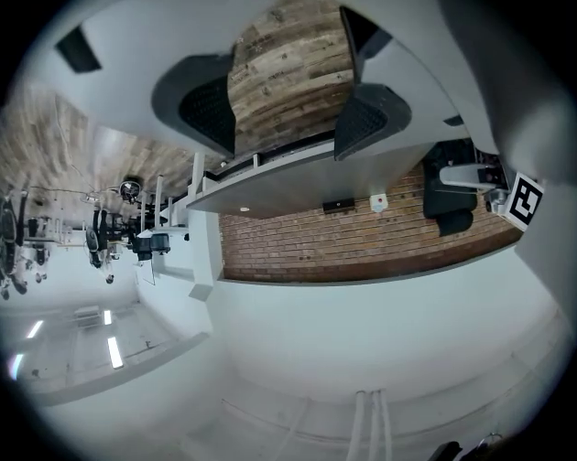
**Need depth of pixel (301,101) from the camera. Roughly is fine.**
0.81 m.

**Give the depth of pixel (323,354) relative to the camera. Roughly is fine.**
1.07 m.

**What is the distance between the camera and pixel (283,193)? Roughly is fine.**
0.73 m.

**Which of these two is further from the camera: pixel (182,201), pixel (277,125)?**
Pixel (182,201).

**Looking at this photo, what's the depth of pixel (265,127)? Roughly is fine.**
1.06 m.

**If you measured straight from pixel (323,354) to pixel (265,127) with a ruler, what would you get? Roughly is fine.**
2.21 m.

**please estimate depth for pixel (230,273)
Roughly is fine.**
1.65 m.

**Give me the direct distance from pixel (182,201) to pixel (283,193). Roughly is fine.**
2.22 m.

